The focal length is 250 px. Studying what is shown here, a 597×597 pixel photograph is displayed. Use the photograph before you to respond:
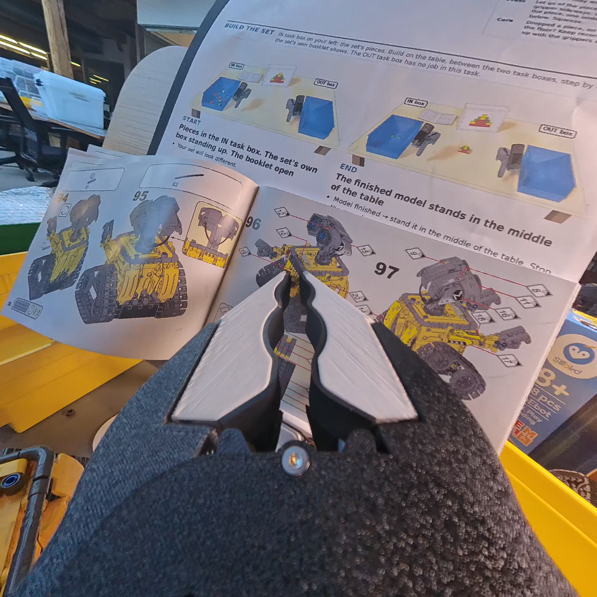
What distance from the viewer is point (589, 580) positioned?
217 millimetres

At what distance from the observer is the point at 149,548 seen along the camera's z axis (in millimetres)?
41

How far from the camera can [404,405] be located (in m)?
0.067

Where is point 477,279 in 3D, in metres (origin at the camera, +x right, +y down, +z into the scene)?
(0.094, -0.010, 0.131)

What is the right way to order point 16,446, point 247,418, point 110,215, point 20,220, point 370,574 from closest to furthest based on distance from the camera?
point 370,574, point 247,418, point 110,215, point 16,446, point 20,220

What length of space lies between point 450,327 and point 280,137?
6.30 inches

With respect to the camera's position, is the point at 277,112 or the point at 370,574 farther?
the point at 277,112

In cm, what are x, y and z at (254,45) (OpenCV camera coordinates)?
(-3.2, -18.4, 18.2)

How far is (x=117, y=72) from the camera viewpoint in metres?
4.857

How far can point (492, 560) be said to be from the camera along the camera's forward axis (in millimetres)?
40

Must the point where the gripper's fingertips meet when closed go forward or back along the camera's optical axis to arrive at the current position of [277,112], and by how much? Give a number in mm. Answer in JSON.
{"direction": "forward", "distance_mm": 20}

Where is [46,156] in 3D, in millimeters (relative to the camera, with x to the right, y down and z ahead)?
(-2441, -1380, 2429)

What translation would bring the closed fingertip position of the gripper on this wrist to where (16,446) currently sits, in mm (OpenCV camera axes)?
(-276, 159, 92)

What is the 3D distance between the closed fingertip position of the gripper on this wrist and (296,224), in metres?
0.032

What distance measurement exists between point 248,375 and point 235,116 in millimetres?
190

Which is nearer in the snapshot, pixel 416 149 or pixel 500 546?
pixel 500 546

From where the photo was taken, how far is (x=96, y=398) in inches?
11.93

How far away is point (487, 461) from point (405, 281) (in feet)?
0.319

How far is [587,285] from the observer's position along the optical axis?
3.359ft

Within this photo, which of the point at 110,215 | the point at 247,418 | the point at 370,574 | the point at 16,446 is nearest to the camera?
the point at 370,574

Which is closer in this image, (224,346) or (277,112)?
(224,346)

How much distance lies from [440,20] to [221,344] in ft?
0.756

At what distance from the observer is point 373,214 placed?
15.0cm

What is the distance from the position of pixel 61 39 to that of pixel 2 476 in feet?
18.990

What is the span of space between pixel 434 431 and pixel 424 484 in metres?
0.016

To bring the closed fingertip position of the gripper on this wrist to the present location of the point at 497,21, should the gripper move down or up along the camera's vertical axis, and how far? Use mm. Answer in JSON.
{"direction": "up", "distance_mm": 148}

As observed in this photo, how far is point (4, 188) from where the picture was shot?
263.8 centimetres
